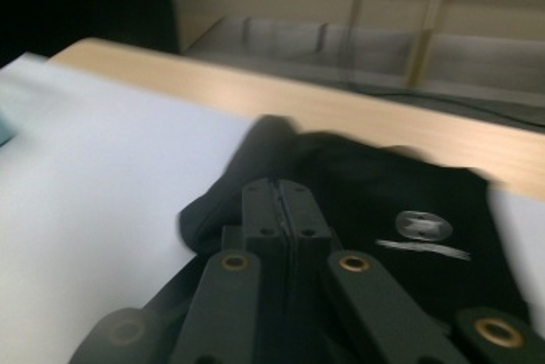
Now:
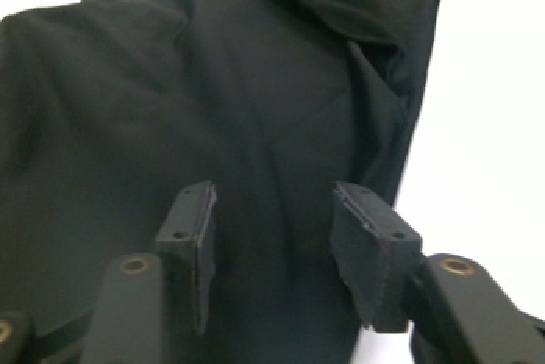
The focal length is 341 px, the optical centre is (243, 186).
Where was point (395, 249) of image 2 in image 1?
on the gripper
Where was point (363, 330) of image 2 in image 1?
out of view
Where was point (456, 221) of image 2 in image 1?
out of view
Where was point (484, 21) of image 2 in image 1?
out of view
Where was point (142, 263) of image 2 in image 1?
on the gripper
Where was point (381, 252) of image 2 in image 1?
on the gripper
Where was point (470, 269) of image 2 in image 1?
on the gripper
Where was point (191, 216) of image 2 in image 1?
on the gripper
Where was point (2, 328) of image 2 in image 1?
on the gripper
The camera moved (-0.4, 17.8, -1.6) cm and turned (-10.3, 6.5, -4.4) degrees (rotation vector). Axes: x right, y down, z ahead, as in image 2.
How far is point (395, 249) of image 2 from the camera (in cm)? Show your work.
In image 1: it moves with the camera, so can't triangulate
Depth by eye ≈ 7.1 cm
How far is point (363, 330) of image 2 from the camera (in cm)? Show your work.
In image 1: out of view, so can't triangulate
Depth by eye ≈ 11.2 cm
